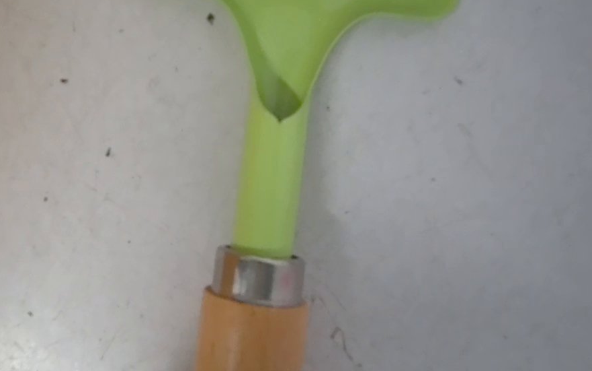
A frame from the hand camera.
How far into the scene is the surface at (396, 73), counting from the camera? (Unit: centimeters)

I'd estimate 11.0 centimeters.

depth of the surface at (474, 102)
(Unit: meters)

Depth: 0.112 meters.

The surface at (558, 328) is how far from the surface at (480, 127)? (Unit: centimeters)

Looks like 4.8 centimeters.

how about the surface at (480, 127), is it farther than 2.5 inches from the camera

Yes.

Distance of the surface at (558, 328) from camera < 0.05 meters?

No.

